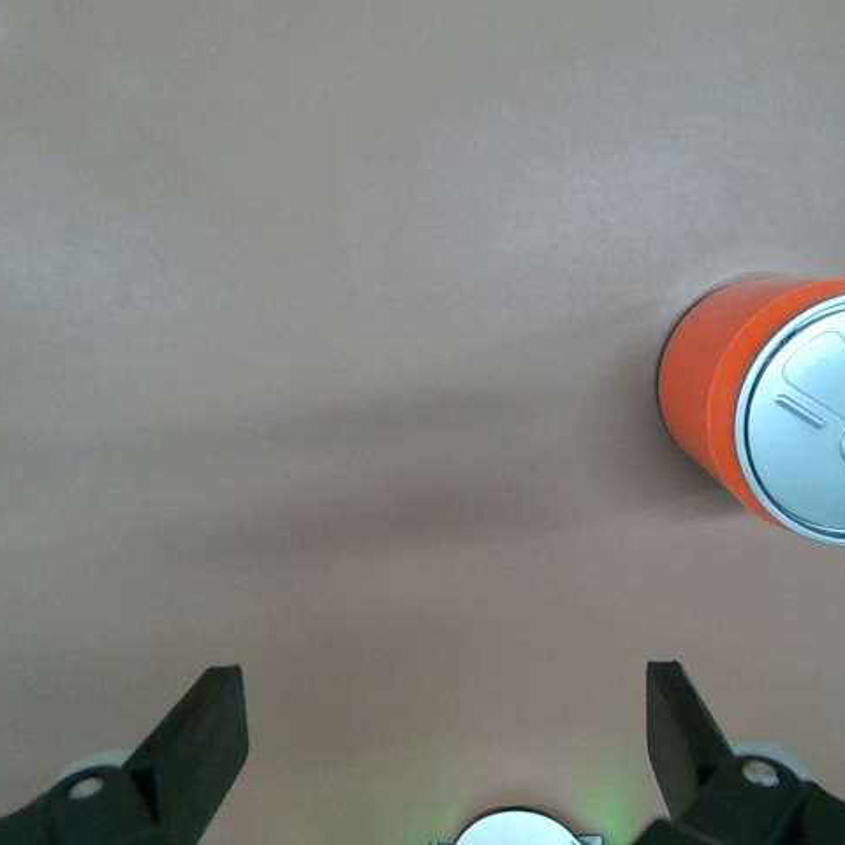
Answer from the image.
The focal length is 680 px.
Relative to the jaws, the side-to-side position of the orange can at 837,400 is 227 mm to the right.
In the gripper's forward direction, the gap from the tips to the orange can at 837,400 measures 261 mm.
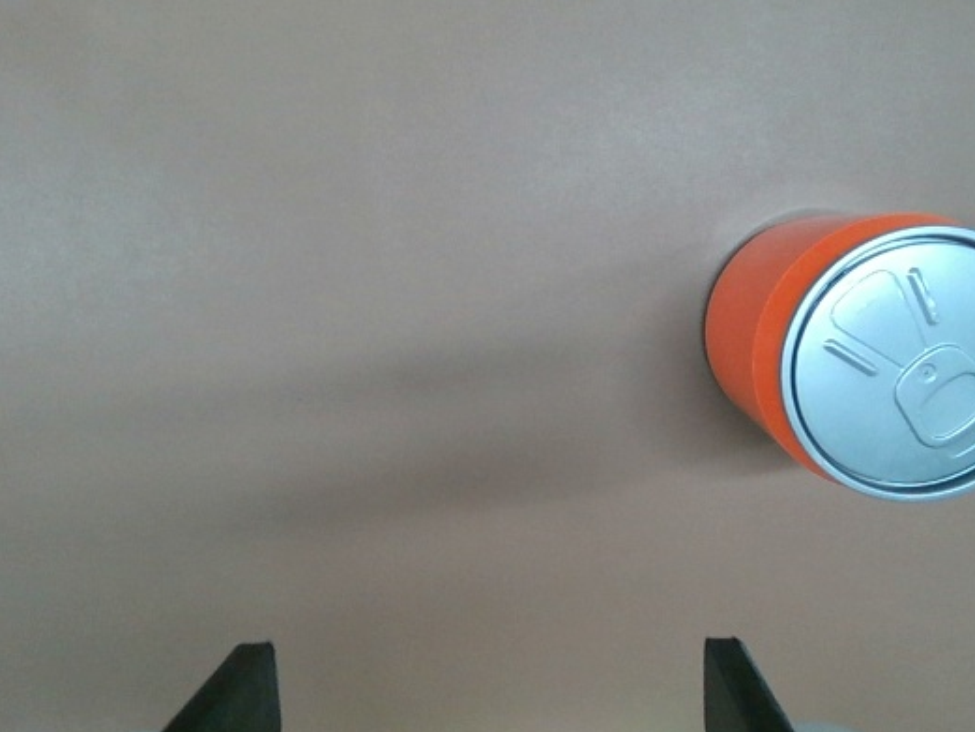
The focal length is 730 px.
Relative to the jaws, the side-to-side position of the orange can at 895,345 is 219 mm to the right.
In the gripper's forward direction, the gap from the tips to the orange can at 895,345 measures 258 mm.
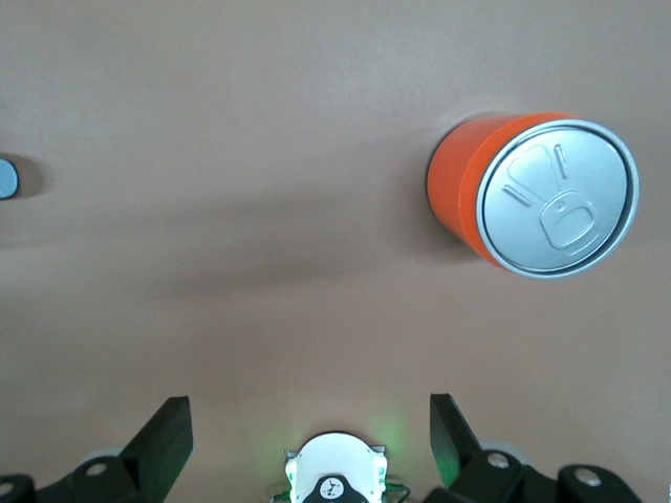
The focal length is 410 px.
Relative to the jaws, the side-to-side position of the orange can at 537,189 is 212 mm to the right.
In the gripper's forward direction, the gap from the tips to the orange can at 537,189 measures 250 mm.
